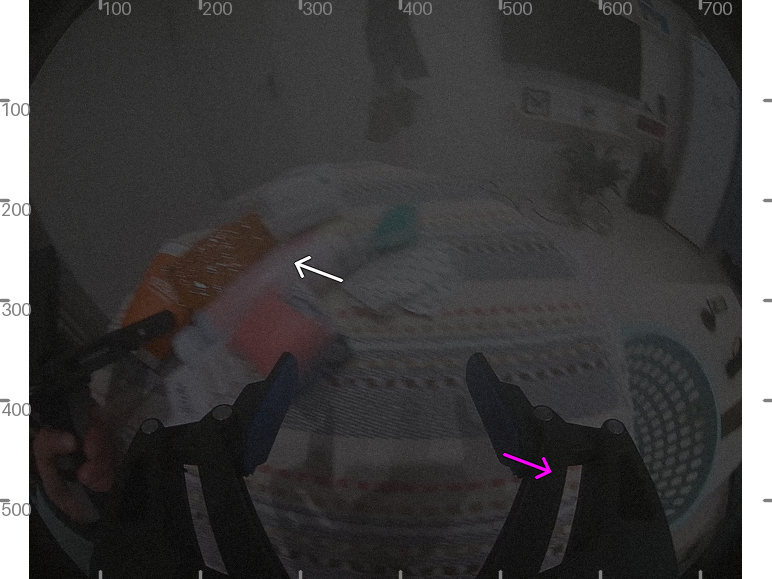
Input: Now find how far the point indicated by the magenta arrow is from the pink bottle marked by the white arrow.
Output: The distance is about 19.9 cm.
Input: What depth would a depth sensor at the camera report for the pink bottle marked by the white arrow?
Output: Close to 20.1 cm.
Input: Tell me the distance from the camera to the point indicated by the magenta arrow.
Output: Roughly 4.8 cm from the viewpoint.
